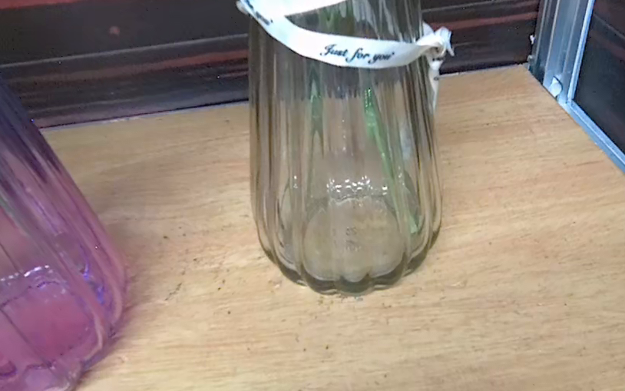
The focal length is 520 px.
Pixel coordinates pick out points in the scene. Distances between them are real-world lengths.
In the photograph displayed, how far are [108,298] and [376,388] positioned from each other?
12.8 cm

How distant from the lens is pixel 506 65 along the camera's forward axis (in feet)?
1.558

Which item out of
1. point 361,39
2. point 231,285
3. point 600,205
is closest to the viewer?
point 361,39

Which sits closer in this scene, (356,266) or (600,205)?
(356,266)

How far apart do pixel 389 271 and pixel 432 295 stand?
0.091 ft

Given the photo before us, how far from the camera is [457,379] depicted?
0.725 ft

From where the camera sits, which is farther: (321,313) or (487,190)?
(487,190)

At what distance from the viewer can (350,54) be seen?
0.639 feet

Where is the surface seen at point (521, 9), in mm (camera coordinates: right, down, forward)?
(187, -152, 447)

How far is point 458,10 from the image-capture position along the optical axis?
1.449ft

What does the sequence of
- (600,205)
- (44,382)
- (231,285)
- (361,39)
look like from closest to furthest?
(361,39)
(44,382)
(231,285)
(600,205)

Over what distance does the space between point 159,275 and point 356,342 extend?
0.117 m

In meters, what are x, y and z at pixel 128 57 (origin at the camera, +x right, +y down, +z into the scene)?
(-0.144, -0.102, 0.427)

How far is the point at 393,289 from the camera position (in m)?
0.263

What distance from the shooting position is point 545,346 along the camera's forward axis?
0.747 ft

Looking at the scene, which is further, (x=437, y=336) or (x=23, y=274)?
(x=437, y=336)

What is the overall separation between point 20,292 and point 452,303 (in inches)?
7.50

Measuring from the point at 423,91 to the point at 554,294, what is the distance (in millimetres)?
120

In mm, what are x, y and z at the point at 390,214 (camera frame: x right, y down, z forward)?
(37, 9, 234)

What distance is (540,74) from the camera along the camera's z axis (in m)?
0.456

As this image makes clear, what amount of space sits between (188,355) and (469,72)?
35.4 centimetres

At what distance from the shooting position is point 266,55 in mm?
207

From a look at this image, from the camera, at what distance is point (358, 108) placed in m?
0.209
